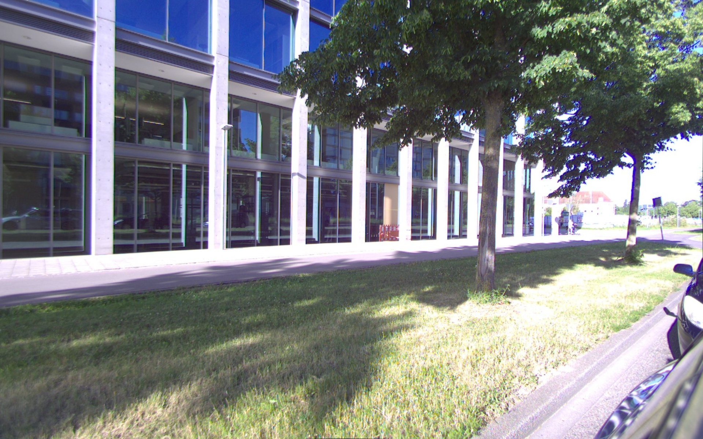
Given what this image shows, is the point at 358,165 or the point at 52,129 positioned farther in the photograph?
the point at 358,165

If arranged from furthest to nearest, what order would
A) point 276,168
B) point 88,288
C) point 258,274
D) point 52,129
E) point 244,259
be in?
point 276,168
point 52,129
point 244,259
point 258,274
point 88,288

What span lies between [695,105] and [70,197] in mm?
20670

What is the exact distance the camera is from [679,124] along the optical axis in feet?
38.2

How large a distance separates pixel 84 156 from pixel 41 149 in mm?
1179

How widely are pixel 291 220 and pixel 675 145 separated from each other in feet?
48.8

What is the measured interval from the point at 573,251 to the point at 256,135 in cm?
1506

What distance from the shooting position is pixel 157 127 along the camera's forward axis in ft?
78.7

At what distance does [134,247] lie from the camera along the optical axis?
13.9 metres

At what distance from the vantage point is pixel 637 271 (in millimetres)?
9567

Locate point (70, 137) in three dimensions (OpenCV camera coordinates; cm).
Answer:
(-957, -259, 1259)

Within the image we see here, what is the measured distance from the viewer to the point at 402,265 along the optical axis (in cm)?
1079

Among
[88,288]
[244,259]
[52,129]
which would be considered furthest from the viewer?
[52,129]

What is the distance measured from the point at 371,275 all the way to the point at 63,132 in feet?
38.7

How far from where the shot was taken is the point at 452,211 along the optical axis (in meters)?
27.5

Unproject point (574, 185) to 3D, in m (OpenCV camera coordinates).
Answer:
(8.90, -1.13, 14.21)

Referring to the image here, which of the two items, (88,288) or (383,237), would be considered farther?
(383,237)

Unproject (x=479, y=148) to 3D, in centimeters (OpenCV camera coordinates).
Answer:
(956, -465, 2623)

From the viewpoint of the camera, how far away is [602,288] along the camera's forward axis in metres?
7.27

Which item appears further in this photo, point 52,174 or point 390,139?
point 52,174

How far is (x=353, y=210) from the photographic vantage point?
1900cm

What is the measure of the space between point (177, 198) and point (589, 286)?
14240 millimetres

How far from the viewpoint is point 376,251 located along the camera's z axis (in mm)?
14643
